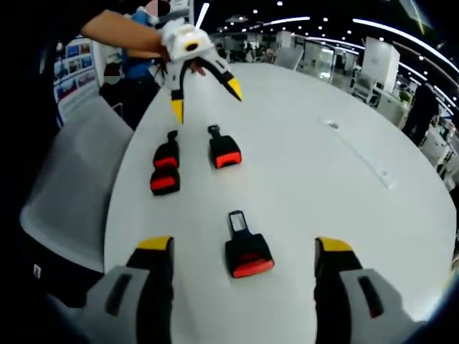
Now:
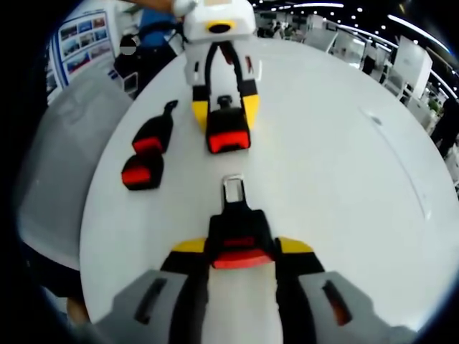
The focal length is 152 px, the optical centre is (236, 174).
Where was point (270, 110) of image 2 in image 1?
[248, 132]
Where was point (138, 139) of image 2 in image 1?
[157, 159]
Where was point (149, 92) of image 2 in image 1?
[147, 123]
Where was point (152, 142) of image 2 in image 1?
[169, 161]
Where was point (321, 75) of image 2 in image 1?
[288, 95]
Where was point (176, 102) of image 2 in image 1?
[176, 131]
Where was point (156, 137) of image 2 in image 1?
[172, 157]
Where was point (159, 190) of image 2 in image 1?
[180, 193]
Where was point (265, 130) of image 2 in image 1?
[247, 147]
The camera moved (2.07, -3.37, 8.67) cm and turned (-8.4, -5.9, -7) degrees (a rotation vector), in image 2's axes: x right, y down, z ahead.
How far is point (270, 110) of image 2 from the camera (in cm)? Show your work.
In image 1: (248, 132)
Lens distortion: too large to triangulate
Estimated depth ≈ 23.5 cm
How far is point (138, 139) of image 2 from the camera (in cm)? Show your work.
In image 1: (157, 159)
Lens distortion: too large to triangulate
Estimated depth ≈ 17.1 cm
